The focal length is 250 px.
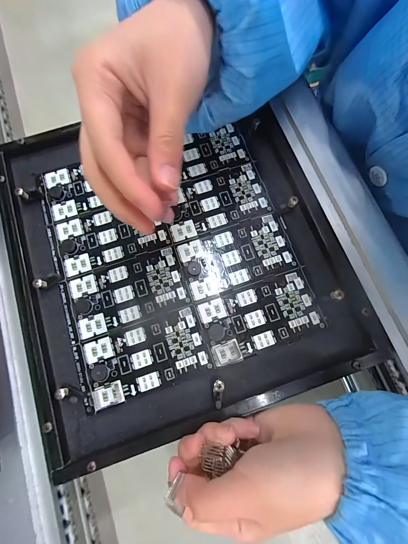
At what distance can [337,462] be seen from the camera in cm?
13.3

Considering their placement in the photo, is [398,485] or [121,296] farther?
[121,296]

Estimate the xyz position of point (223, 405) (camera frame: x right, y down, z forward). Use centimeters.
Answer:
(1.4, 10.1, 18.5)

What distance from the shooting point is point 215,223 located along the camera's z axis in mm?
231

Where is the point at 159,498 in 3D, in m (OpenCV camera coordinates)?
(-0.050, 0.253, 0.270)

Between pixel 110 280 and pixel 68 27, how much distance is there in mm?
555

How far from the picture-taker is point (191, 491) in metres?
0.141

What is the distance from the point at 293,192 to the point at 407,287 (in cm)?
13.1

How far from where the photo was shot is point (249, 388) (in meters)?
0.193

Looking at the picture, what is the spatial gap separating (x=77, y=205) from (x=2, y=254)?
0.079 m

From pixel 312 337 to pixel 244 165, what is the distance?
0.171m

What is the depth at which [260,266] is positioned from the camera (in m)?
0.220

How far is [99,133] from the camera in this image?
11.7 cm

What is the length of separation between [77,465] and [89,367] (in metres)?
0.066

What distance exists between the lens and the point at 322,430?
0.150 metres

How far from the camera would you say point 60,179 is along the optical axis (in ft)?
0.789

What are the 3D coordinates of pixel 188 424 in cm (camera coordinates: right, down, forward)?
(-1.2, 11.4, 18.2)

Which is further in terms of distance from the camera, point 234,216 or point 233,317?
point 234,216

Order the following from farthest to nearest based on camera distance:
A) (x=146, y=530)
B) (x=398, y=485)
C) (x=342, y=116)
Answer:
(x=146, y=530), (x=342, y=116), (x=398, y=485)

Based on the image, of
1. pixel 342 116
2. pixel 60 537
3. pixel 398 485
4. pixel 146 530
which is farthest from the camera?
pixel 146 530

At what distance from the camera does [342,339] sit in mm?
205

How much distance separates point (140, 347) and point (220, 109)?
18.5 centimetres
